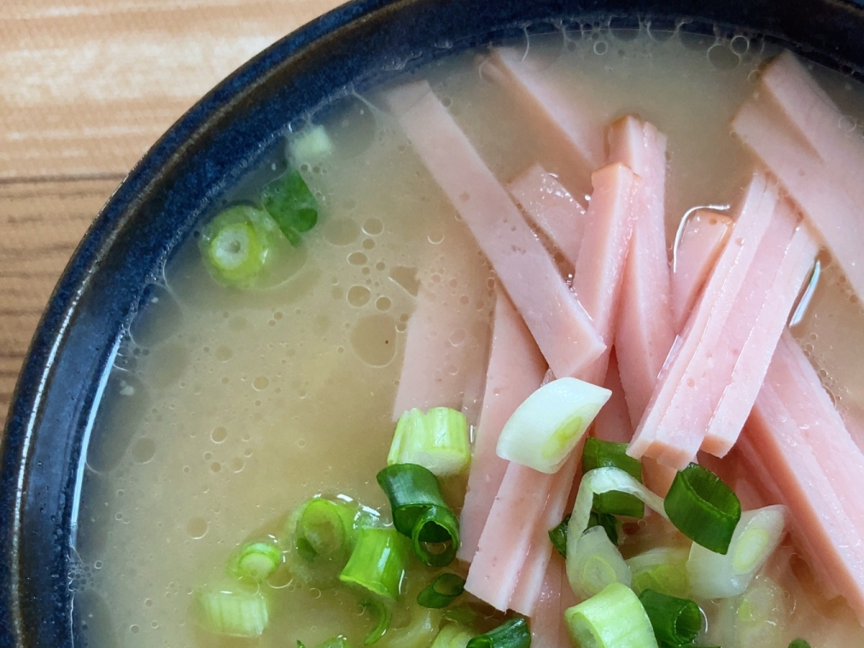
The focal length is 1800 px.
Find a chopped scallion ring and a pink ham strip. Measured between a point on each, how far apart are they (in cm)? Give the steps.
Chopped scallion ring: at (550, 423), depth ≈ 26.6 cm
Pink ham strip: at (521, 485), depth ≈ 27.0 cm
Gap across the image ≈ 1.0 cm
Depth gap = 27.0 - 26.6 = 0.4 cm
Distance = sqrt(gap across the image^2 + depth gap^2) = sqrt(1.0^2 + 0.4^2) = 1.1 cm
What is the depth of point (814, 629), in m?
0.279
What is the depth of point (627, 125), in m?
0.289
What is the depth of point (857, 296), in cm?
28.6
